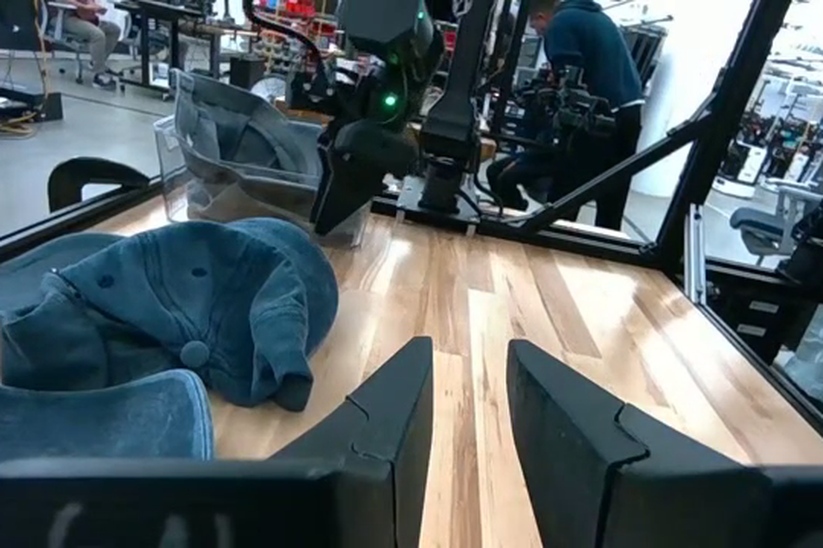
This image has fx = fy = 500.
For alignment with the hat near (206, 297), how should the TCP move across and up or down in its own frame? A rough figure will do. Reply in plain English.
Go 7in left and 3in down.
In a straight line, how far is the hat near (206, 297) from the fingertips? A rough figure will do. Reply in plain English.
Roughly 12in.
